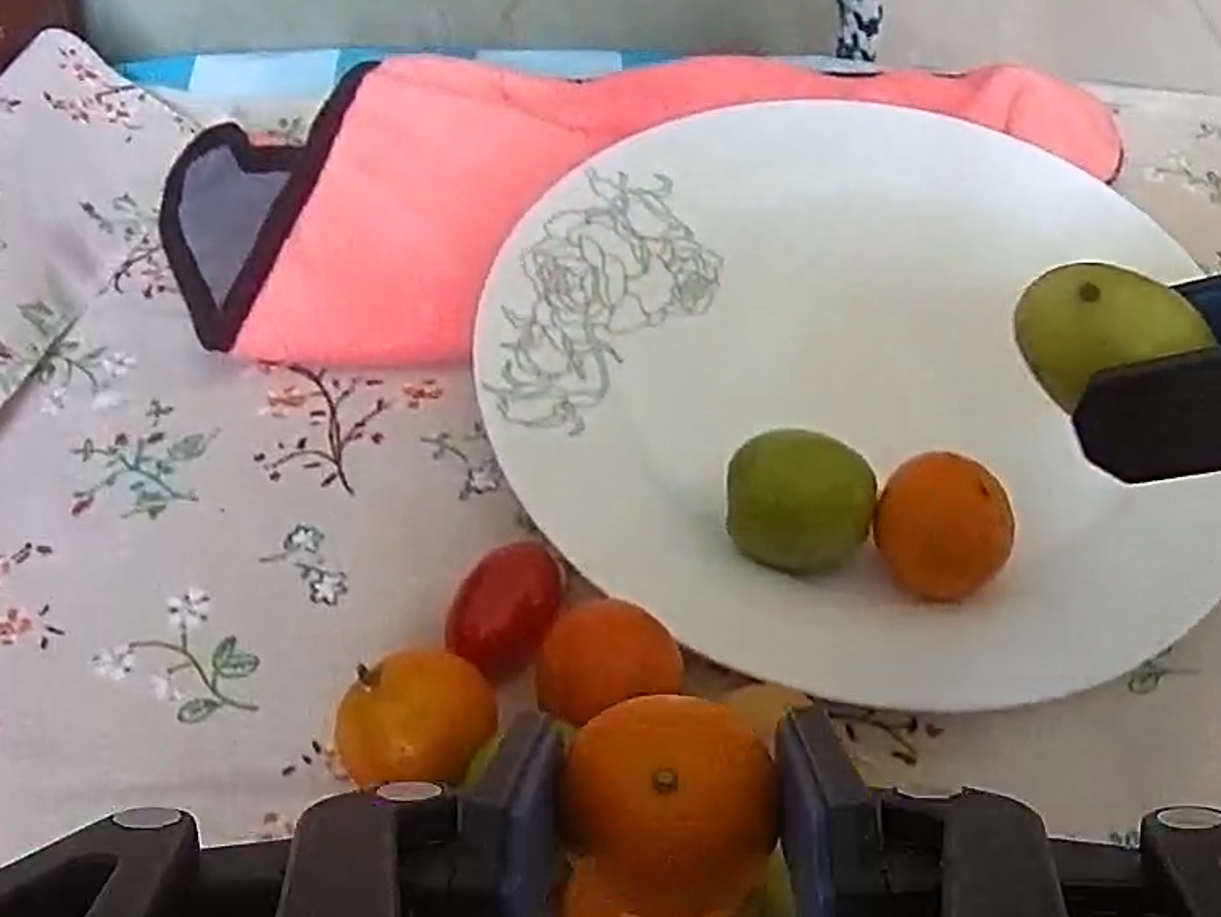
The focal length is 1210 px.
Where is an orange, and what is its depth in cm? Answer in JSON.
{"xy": [941, 518], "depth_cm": 24.7}
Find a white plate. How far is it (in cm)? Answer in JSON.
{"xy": [799, 263], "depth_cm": 33.0}
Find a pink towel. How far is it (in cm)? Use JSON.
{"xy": [450, 147], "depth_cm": 33.6}
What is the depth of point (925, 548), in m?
0.247
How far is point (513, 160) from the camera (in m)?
0.338
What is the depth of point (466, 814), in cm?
11.2
